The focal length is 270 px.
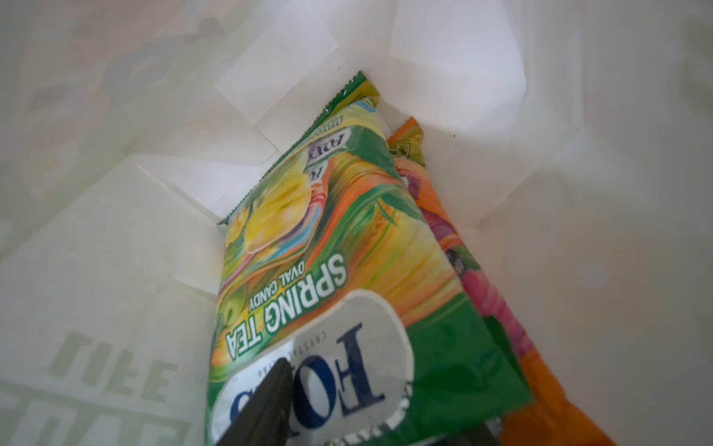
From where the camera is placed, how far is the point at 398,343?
0.072 metres

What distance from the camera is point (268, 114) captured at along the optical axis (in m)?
0.146

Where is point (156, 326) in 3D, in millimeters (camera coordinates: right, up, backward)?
(-100, -49, -138)

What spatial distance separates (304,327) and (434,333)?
0.152ft

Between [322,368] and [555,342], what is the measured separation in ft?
0.364

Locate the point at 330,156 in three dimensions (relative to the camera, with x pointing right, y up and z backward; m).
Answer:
(-0.011, 0.027, -0.117)

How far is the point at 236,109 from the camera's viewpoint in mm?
142

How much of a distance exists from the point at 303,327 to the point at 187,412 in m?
0.089

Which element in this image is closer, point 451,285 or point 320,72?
point 451,285

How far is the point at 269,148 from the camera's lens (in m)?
0.158

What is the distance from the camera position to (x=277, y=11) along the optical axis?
0.379 ft

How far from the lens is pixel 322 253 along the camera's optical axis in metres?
0.100

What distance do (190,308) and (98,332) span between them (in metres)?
0.040

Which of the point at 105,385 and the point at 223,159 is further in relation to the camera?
the point at 223,159

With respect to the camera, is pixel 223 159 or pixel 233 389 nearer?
pixel 233 389

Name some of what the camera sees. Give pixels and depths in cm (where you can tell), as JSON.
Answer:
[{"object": "orange-red packet", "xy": [458, 244]}, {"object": "glossy green-yellow candy packet", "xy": [331, 235], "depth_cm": 10.0}]

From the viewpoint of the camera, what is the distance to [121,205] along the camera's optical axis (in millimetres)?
146

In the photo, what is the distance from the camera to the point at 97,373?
11.4cm
